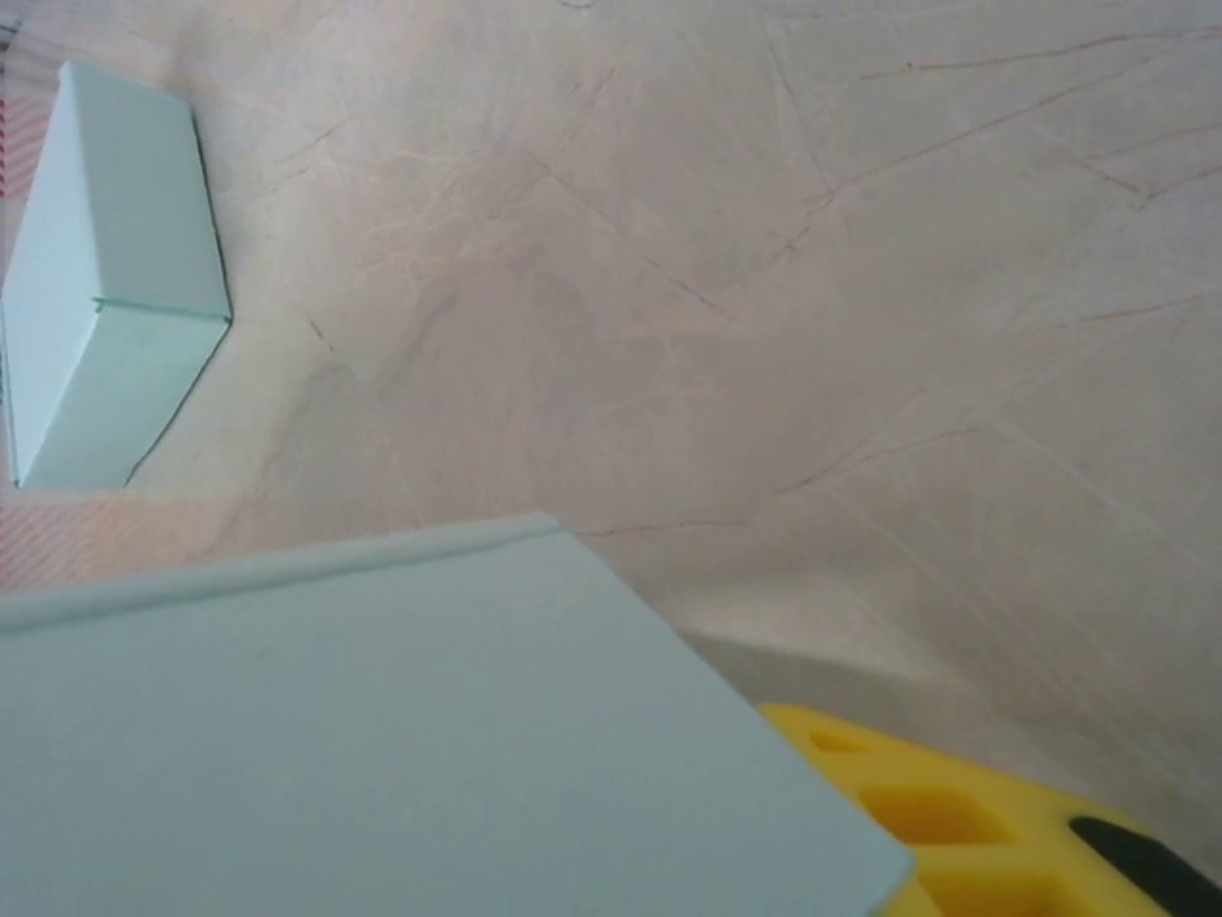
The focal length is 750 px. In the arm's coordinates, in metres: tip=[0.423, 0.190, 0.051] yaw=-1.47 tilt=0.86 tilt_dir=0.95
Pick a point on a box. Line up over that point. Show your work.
Box: pixel (117, 304)
Where the gripper would land: (768, 688)
Offset right in the picture ~ -0.212 m
Offset up in the picture ~ 0.098 m
Picture right, in the arm's axes = (cos(yaw), sin(yaw)) = (cos(-1.47), sin(-1.47)) = (0.101, -0.995)
Picture up, in the arm's axes = (-sin(yaw), cos(yaw)) = (0.995, 0.101)
Move = offset right * picture right + offset up * picture up = -0.212 * (0.101, -0.995) + 0.098 * (0.995, 0.101) = (0.076, 0.221) m
New position = tip + move = (0.423, 0.190) + (0.076, 0.221) = (0.499, 0.411) m
Distance to move = sqrt(0.076**2 + 0.221**2) = 0.234 m
Lined up already (within 0.02 m)? 0.234 >= 0.02, so no
